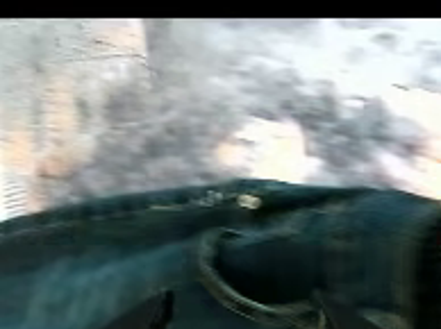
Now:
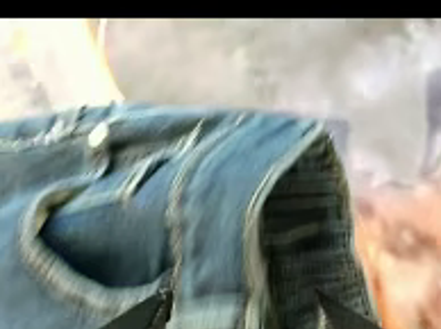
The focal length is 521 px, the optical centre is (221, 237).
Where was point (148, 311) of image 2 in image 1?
on the gripper
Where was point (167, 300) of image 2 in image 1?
on the gripper
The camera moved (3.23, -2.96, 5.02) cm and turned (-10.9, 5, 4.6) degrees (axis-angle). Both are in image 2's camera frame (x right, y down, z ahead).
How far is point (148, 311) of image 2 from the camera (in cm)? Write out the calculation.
In image 1: it moves with the camera, so can't triangulate
Depth by eye ≈ 14.6 cm
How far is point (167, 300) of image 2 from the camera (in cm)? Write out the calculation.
In image 1: it moves with the camera, so can't triangulate
Depth by eye ≈ 16.0 cm
